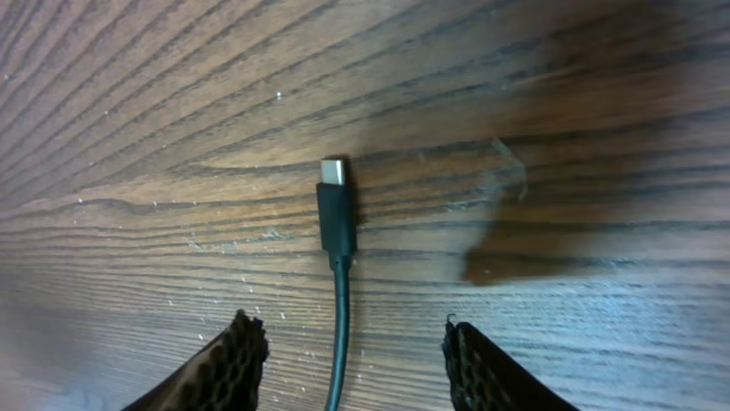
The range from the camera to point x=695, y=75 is 68 millimetres.
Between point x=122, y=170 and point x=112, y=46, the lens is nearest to point x=112, y=46.
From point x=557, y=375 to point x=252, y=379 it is 86 millimetres.
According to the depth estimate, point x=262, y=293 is 149 millimetres from the camera.
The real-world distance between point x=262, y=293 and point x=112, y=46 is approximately 103 millimetres.
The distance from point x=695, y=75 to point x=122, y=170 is 181 millimetres.
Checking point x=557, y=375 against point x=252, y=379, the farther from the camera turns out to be point x=557, y=375.
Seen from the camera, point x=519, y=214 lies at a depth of 92 millimetres.
